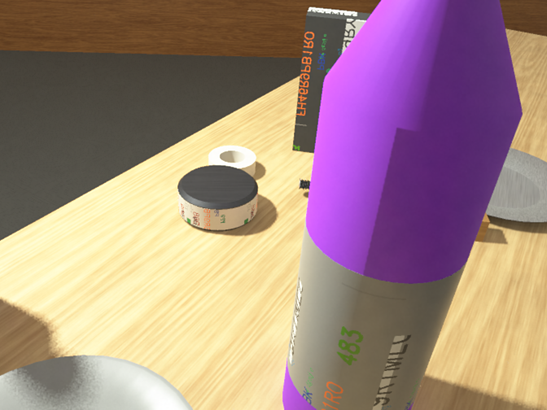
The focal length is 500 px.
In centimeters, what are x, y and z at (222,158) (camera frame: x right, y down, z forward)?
(-6.3, -5.8, 62.0)

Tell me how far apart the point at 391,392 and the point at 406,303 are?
7.3 centimetres

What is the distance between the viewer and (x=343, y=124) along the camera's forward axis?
212 mm

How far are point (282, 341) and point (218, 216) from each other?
151 millimetres

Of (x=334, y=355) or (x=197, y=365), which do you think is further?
(x=197, y=365)

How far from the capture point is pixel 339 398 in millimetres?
291

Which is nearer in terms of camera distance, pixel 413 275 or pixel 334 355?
pixel 413 275

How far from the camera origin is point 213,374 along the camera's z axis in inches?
14.54

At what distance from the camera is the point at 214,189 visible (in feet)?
1.689

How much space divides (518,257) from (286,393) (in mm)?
306

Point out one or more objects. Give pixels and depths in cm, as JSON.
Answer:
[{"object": "can", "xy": [217, 198], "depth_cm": 50.1}]

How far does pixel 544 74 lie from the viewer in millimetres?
1025

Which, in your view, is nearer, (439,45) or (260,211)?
(439,45)

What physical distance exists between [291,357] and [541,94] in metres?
0.827

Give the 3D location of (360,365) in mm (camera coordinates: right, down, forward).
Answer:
(47, 87, 272)

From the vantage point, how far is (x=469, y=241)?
0.237m

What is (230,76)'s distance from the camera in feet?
8.620

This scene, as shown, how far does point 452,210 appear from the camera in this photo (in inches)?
8.47
